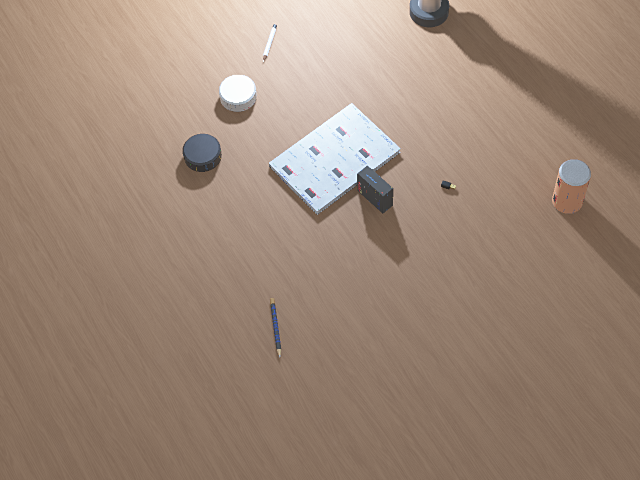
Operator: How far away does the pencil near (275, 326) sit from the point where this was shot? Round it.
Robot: 2.5 m.
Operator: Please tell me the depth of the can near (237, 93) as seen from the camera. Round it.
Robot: 2.8 m.
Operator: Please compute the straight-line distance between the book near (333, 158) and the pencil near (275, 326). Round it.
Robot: 0.4 m.
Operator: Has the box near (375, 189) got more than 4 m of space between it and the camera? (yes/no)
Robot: No.
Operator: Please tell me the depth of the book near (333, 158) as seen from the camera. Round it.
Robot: 2.7 m.
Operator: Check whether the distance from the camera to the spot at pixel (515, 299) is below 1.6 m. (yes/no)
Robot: No.
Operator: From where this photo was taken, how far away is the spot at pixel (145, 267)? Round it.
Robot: 2.6 m.
